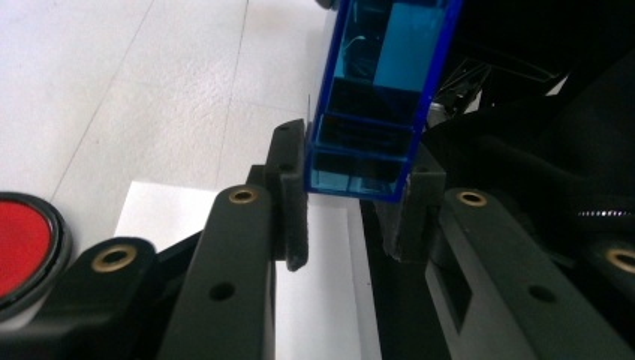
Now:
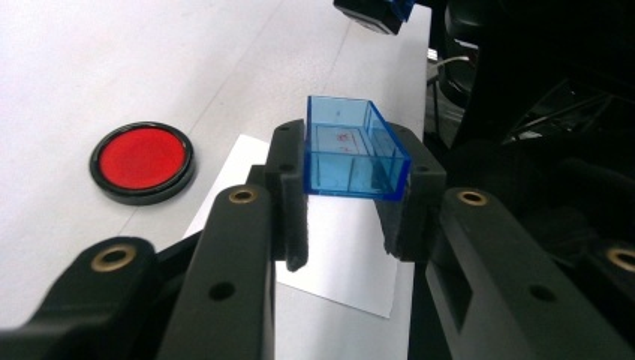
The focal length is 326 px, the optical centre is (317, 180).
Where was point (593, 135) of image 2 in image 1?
[499, 111]
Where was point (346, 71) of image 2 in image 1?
[252, 75]
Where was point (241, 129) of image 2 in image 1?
[133, 174]
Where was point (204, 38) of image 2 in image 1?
[53, 51]
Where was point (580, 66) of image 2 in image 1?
[482, 47]
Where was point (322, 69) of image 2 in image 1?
[223, 76]
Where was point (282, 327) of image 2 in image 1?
out of view
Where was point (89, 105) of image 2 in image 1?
out of view
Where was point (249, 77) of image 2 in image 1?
[130, 99]
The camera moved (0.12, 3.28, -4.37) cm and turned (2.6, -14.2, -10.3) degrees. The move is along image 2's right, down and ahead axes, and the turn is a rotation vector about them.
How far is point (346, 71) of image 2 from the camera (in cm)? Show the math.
In image 1: (252, 75)
Lens distortion: small
Corrected for the turn = (252, 75) rotated by (-2.6, 14.2, 10.3) degrees = (352, 90)
Parallax in y = 90 - 71 = 19 px
Pixels from centre = 90 - 180 = -90 px
Depth = (focal length * move down - pixels from centre * move ahead) / parallax = (326 * 3.28 - (-90) * (-4.37)) / 19 = (1069.28 - 393.3) / 19 = 675.98 / 19 = 35.6 cm
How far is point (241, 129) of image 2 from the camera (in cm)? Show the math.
In image 1: (133, 174)
Lens distortion: small
Corrected for the turn = (133, 174) rotated by (-2.6, 14.2, 10.3) degrees = (230, 166)
Parallax in y = 166 - 129 = 37 px
Pixels from centre = 166 - 180 = -14 px
Depth = (focal length * move down - pixels from centre * move ahead) / parallax = (326 * 3.28 - (-14) * (-4.37)) / 37 = (1069.28 - 61.18) / 37 = 1008.1 / 37 = 27.2 cm
